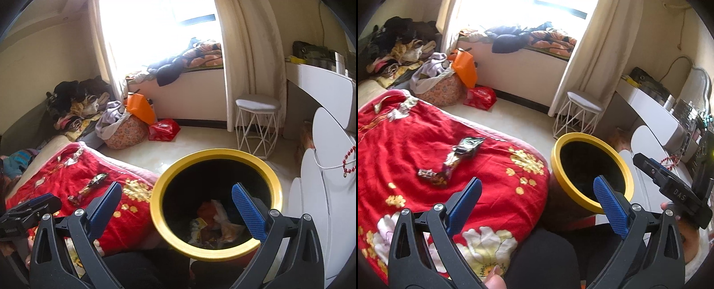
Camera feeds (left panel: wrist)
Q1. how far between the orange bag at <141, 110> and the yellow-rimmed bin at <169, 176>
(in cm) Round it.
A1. I'd say 131 cm.

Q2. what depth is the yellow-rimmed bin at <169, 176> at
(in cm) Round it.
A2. Around 31 cm.

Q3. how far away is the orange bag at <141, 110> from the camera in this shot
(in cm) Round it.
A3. Around 147 cm.

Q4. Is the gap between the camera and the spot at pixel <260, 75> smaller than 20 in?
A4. No

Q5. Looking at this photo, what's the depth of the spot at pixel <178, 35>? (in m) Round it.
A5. Depth: 1.22 m.

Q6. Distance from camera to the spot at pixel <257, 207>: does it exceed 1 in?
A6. Yes

